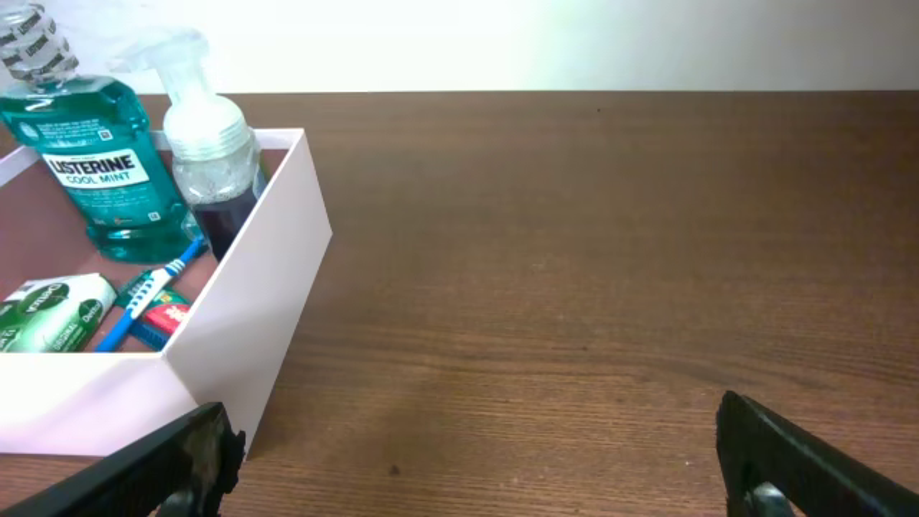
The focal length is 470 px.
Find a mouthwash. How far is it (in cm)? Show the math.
Position in the image: (72, 114)
Edge pixels: (46, 162), (136, 95)
Size in pixels = sqrt((136 - 46)^2 + (162 - 95)^2) = 112 px
Physical size: about 7.1 cm
Depth = focal length * physical size / size in pixels = 470 * 7.1 / 112 = 29.8 cm
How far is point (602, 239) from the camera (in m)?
0.366
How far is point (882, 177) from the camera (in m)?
0.415
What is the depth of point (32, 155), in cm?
32.1
